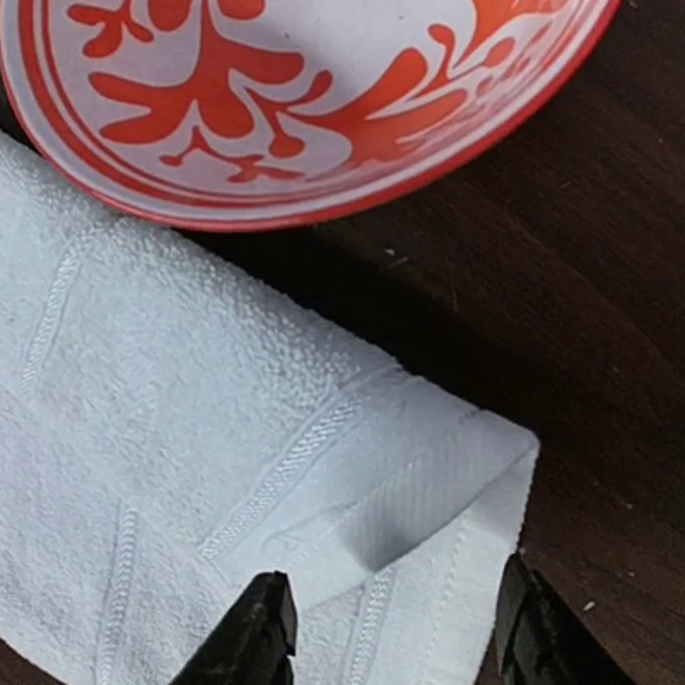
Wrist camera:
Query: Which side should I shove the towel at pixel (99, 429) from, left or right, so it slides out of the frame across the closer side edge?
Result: right
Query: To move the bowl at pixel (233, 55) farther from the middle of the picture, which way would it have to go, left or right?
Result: left
